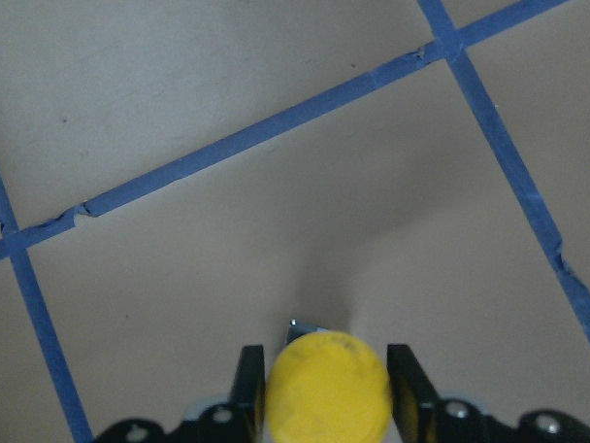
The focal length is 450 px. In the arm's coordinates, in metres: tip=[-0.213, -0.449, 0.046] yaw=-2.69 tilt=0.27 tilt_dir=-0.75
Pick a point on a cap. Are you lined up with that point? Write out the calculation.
Cap: at (327, 389)
Going straight down, the gripper lands at: (324, 372)
Error right in the picture ≈ 0.001 m
Error up in the picture ≈ -0.004 m
Picture right, in the arm's axes = (cos(yaw), sin(yaw)) = (cos(-2.69), sin(-2.69)) = (-0.900, -0.436)
Picture up, in the arm's axes = (-sin(yaw), cos(yaw)) = (0.436, -0.900)
Move = error right × picture right + error up × picture up = 0.001 × (-0.900, -0.436) + (-0.004) × (0.436, -0.900) = (-0.003, 0.003) m
Goal = tip + move = (-0.213, -0.449) + (-0.003, 0.003) = (-0.216, -0.446) m
Distance to move = √((-0.003)² + 0.003²) = 0.004 m
Lined up (within 0.02 m)? 0.004 < 0.02, so yes
